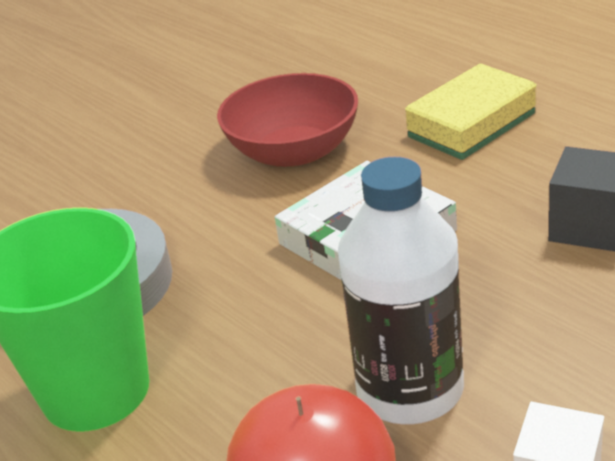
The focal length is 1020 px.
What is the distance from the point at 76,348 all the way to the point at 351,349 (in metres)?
0.147

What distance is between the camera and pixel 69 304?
20.62 inches

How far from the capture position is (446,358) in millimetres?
545

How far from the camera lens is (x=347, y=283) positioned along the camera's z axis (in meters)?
0.527

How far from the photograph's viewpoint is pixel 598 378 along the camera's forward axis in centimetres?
57.4

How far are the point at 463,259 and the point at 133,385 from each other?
23.2 centimetres

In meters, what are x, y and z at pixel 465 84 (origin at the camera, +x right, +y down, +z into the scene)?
(0.126, -0.116, 0.812)

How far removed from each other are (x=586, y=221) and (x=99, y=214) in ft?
1.009

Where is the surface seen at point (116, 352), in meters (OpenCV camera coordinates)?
(-0.104, 0.067, 0.564)

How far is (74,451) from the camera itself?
0.580m

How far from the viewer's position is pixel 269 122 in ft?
2.749

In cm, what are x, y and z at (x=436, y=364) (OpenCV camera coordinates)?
(6.8, 7.1, 54.3)

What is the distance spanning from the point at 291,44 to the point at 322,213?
1.066ft

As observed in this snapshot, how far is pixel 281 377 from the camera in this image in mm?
607

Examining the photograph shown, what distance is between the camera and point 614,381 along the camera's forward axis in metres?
0.570

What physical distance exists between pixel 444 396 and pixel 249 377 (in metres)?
0.121

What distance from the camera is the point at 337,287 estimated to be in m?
0.669

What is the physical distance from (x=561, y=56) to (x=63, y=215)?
0.490m
